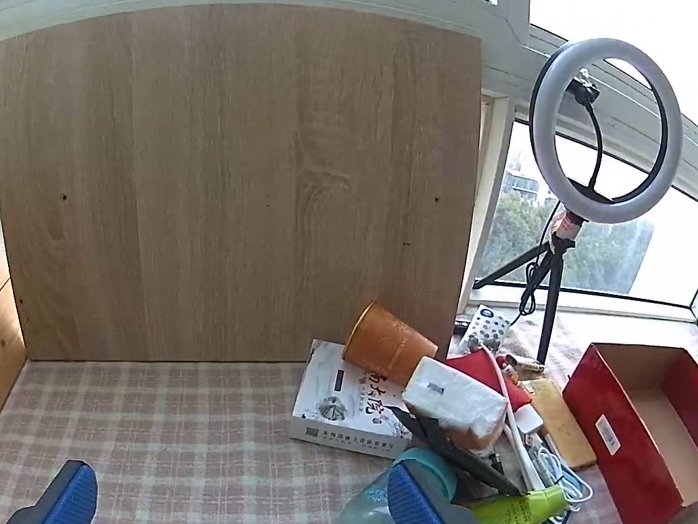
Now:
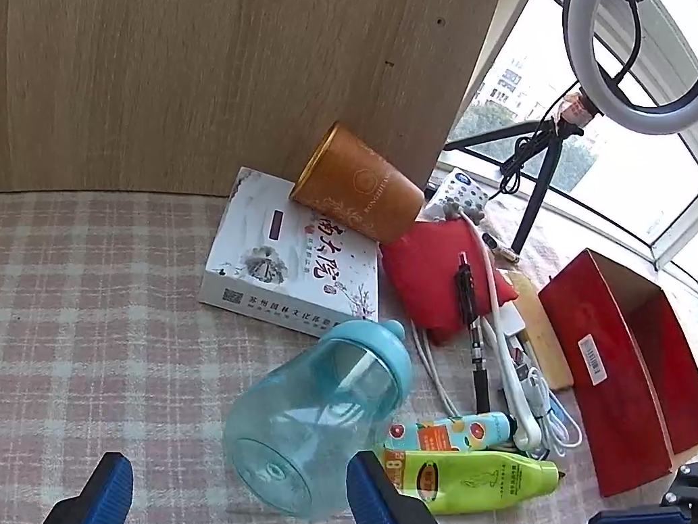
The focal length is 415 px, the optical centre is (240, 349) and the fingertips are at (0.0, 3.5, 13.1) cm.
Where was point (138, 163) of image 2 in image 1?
[240, 340]
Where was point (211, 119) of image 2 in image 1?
[288, 303]
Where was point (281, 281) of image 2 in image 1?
[343, 419]
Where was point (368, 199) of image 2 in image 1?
[390, 359]
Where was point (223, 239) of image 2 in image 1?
[303, 394]
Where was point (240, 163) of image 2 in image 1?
[313, 335]
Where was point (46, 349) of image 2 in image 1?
[186, 469]
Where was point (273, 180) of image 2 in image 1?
[336, 347]
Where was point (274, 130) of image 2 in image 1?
[333, 306]
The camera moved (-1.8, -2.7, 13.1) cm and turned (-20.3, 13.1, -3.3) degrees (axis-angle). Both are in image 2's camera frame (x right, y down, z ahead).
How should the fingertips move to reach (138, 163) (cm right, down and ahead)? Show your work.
In image 1: (240, 340)
Lens distortion: too large to triangulate
Depth: about 30.5 cm
Right of the camera: about -8.3 cm
Down from the camera: about -15.0 cm
From the fingertips = (right, down, depth) - fingertips = (-8.3, -15.0, 30.5) - (0.0, 3.5, 13.1) = (-8.3, -18.5, 17.4) cm
Between the fingers? no
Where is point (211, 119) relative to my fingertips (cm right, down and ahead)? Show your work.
In image 1: (288, 303)
Lens distortion: too large to triangulate
Depth: about 28.5 cm
Right of the camera: about -2.3 cm
Down from the camera: about -17.8 cm
From the fingertips = (right, down, depth) - fingertips = (-2.3, -17.8, 28.5) - (0.0, 3.5, 13.1) = (-2.3, -21.3, 15.4) cm
Between the fingers? no
